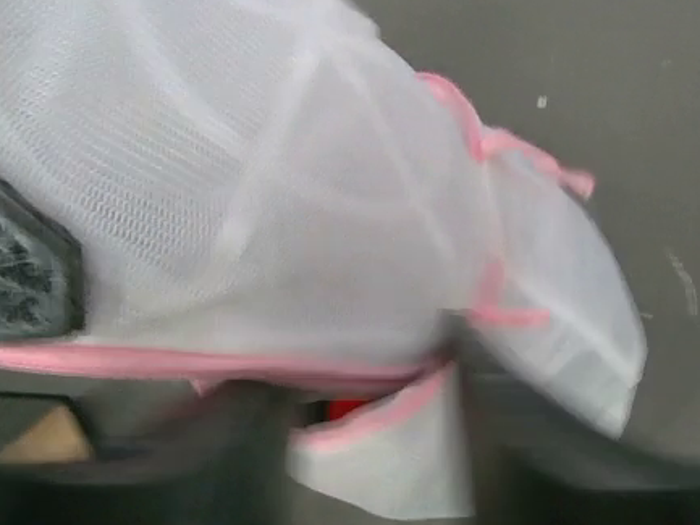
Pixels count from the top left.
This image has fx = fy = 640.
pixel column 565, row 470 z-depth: 0.07 m
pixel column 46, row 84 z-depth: 0.08 m
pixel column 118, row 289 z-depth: 0.09 m
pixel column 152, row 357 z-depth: 0.10 m
